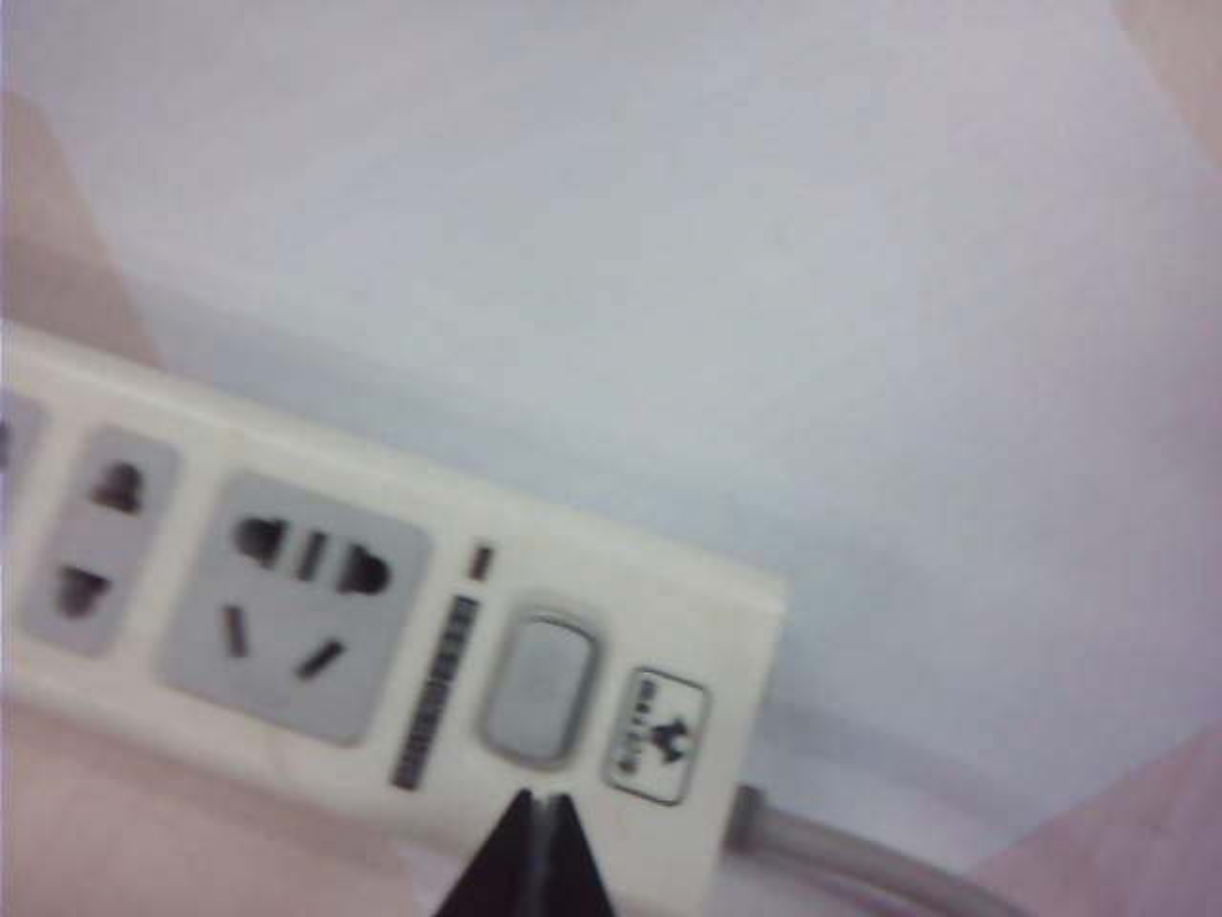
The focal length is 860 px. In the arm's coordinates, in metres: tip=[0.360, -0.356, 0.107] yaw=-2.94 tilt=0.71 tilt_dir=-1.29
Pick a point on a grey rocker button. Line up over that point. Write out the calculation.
Grey rocker button: at (531, 690)
Going straight down, the gripper lands at: (578, 762)
Gap right in the picture ~ -0.007 m
Gap up in the picture ~ 0.011 m
Picture right, in the arm's axes = (cos(yaw), sin(yaw)) = (cos(-2.94), sin(-2.94)) = (-0.980, -0.200)
Picture up, in the arm's axes = (-sin(yaw), cos(yaw)) = (0.200, -0.980)
Move = gap right * picture right + gap up * picture up = -0.007 * (-0.980, -0.200) + 0.011 * (0.200, -0.980) = (0.009, -0.009) m
Goal = tip + move = (0.360, -0.356) + (0.009, -0.009) = (0.369, -0.365) m
Distance to move = sqrt(0.009**2 + (-0.009)**2) = 0.013 m
Lined up to begin with (within 0.02 m)? 0.013 < 0.02, so yes
